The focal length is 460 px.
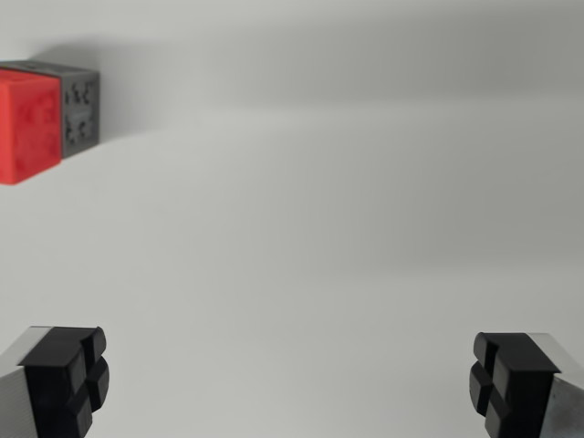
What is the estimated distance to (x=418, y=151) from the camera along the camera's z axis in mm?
340

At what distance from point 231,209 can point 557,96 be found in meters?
0.249

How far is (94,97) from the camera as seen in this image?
327 mm

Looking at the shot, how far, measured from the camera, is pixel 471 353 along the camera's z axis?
392 millimetres

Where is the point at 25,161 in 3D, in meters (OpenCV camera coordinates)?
(-0.150, -0.032, 0.255)

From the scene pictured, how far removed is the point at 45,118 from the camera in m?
0.270

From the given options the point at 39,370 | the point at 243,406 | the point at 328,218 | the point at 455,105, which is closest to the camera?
the point at 39,370

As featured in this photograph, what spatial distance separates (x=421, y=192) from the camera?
0.350 m

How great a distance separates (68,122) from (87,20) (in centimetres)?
7.8

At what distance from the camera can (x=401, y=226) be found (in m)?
0.359

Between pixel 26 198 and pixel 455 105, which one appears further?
pixel 26 198

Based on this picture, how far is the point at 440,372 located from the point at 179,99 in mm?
308

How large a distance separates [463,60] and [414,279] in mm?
167

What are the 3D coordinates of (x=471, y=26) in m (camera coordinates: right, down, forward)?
(0.116, -0.131, 0.313)

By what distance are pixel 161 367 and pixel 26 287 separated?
130mm

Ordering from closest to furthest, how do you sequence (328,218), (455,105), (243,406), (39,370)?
1. (39,370)
2. (455,105)
3. (328,218)
4. (243,406)

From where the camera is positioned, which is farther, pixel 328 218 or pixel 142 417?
pixel 142 417

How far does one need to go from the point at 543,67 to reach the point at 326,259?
0.206 m

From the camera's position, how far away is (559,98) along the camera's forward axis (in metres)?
0.326

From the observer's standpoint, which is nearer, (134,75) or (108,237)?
(134,75)

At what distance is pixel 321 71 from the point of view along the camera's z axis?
1.067ft

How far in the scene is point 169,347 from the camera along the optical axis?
40.0 cm

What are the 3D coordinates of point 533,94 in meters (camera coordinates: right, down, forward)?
(0.164, -0.088, 0.325)
